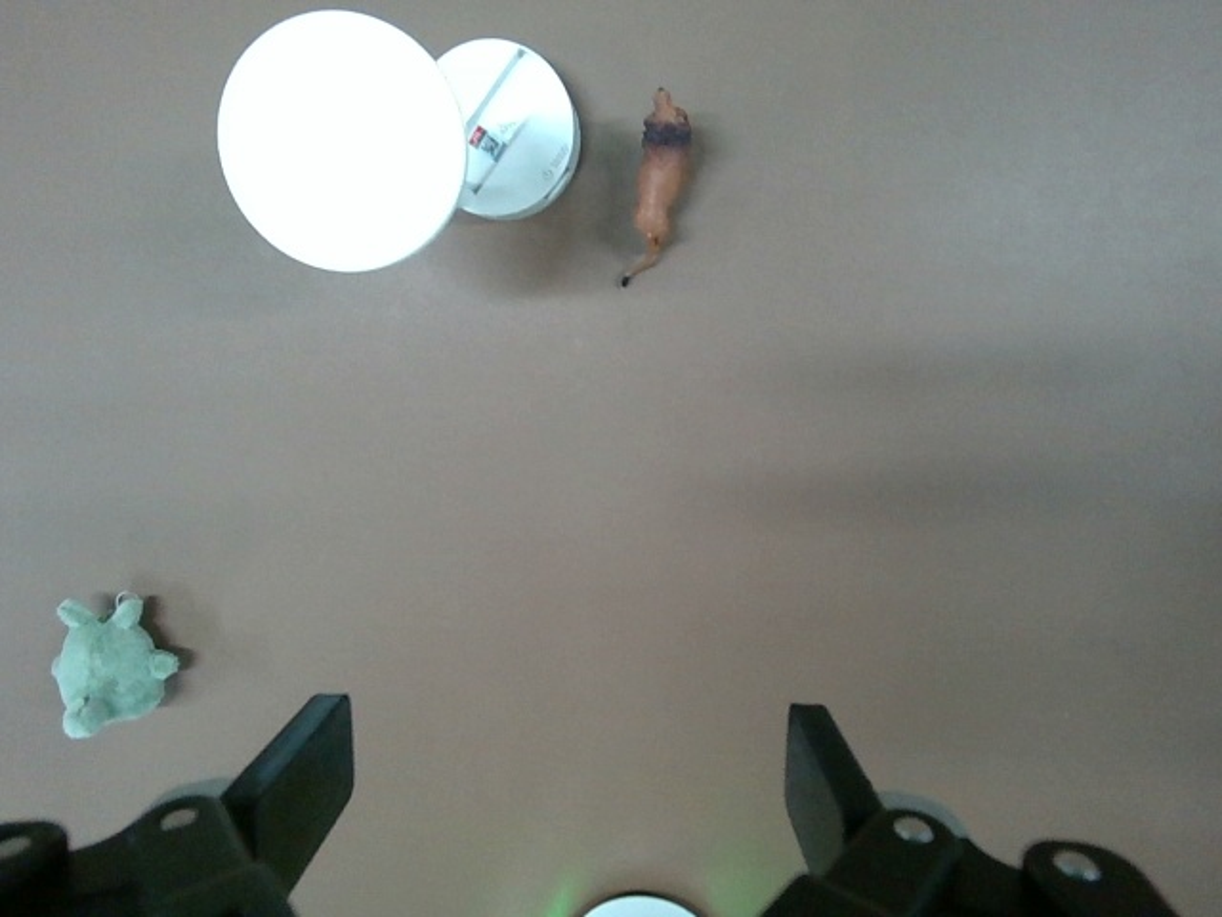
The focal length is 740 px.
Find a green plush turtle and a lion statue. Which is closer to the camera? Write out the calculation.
Green plush turtle: at (105, 665), depth ≈ 63.0 cm
Lion statue: at (659, 176), depth ≈ 49.7 cm
Compare the depths: 49.7 < 63.0
Closer to the camera: lion statue
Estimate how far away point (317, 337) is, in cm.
59.8
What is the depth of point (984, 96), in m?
0.53
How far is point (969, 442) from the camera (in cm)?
58.2
